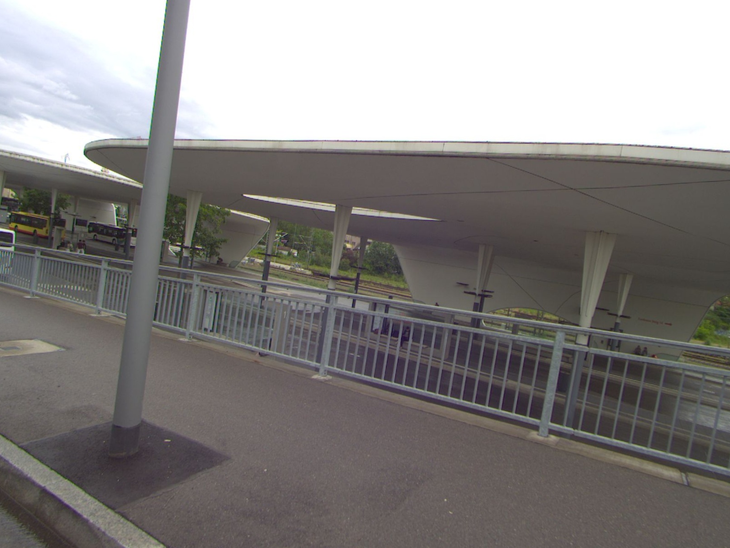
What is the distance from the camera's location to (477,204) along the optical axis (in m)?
12.2

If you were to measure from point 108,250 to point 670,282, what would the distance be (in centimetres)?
6477

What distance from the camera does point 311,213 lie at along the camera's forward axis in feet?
96.3

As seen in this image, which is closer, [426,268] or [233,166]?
[233,166]

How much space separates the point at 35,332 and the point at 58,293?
2.79 meters

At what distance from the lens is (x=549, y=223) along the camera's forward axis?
12.8 meters

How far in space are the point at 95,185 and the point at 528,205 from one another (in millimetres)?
34329

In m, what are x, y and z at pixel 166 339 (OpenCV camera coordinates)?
(-8.89, 2.85, 20.35)

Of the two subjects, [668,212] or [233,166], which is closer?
[668,212]

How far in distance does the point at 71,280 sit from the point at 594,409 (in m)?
20.3

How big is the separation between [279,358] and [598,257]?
12.5 metres

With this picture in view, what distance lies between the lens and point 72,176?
32.6 meters

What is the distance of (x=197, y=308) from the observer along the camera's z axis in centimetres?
663

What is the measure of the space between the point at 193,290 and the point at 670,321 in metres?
41.8

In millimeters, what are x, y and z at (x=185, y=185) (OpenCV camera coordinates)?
(-7958, -3761, 20281)

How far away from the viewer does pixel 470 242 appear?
25555mm

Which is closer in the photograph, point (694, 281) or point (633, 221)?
point (633, 221)

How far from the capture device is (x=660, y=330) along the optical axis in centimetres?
3762

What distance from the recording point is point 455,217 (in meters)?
15.2

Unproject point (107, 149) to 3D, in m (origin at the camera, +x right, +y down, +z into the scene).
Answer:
(-10.03, -4.68, 17.92)

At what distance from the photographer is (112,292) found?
7.64m

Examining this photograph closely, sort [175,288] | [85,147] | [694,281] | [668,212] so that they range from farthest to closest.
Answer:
[175,288]
[694,281]
[85,147]
[668,212]

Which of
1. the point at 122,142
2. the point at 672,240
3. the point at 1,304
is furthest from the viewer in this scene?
the point at 122,142
